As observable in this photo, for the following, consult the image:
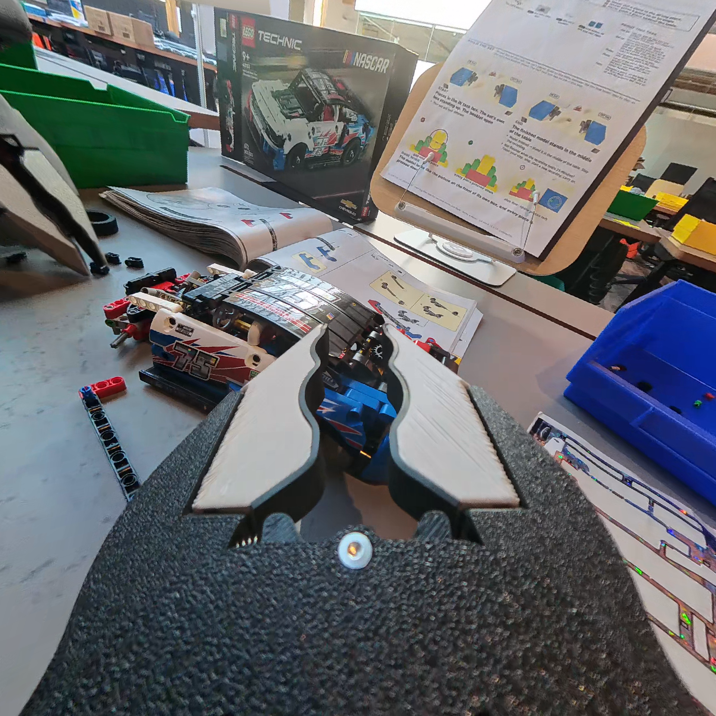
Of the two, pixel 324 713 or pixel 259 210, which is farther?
pixel 259 210

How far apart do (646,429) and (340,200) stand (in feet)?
1.98

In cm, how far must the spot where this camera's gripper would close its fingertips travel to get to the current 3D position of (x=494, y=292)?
42.4

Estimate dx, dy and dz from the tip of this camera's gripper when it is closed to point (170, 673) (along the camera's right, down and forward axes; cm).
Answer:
(-2.4, 5.5, -11.4)

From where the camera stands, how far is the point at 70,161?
0.40 metres

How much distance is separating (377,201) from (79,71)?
100.0cm

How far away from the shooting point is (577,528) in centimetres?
5.9

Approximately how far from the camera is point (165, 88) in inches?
110.85

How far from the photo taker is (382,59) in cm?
47.3

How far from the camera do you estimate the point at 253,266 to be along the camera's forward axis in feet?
1.12

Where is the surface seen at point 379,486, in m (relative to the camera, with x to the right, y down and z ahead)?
(0.014, 0.083, 0.194)

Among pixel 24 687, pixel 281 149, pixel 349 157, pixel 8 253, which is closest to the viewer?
pixel 24 687

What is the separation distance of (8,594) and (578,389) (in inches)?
16.05

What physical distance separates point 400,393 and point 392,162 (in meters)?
0.52

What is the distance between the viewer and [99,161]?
424 millimetres

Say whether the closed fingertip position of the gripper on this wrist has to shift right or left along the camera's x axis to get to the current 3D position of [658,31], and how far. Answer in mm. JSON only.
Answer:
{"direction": "right", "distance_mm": 417}

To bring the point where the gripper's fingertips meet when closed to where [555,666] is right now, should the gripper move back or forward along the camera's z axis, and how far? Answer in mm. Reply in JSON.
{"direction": "back", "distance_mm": 113}

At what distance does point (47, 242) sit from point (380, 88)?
0.51m

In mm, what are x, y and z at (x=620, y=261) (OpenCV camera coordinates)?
(1482, -542, 1694)

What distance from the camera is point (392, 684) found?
0.04 meters

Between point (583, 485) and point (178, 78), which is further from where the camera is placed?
point (178, 78)

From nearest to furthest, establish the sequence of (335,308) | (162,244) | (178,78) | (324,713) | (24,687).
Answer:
(324,713)
(24,687)
(335,308)
(162,244)
(178,78)

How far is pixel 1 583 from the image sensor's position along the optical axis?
0.406ft

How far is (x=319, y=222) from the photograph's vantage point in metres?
0.45

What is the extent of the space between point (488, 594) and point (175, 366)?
0.22m

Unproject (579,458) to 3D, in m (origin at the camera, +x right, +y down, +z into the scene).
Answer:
(0.187, 0.085, 0.254)

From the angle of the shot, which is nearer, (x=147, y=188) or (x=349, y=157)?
(x=147, y=188)
